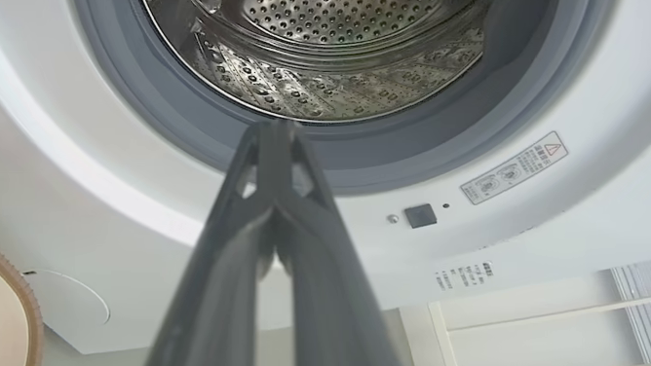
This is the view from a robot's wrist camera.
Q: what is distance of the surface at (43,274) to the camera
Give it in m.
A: about 0.489 m
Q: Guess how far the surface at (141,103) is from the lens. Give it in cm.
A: about 35.7 cm
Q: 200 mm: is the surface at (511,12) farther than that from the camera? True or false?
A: true
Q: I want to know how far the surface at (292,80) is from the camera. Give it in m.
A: about 0.722 m
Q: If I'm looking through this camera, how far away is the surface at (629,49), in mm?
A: about 311 mm
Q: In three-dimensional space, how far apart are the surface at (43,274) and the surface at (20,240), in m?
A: about 0.052 m
